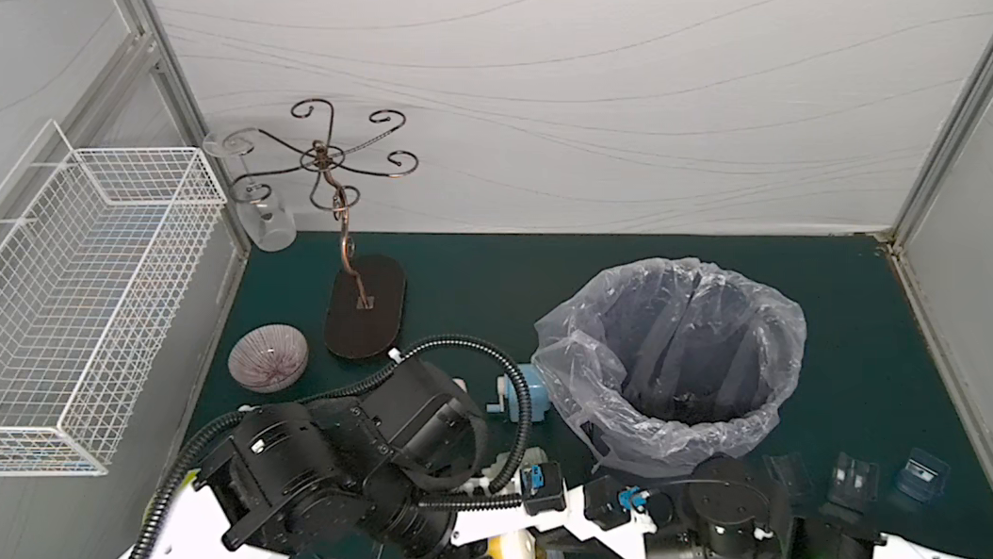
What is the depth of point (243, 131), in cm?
89.6
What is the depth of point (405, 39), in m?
0.985
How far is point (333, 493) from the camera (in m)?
0.417
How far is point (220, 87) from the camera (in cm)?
102.9
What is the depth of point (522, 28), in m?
0.969
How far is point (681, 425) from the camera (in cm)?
66.7
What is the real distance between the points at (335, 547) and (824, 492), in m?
0.701
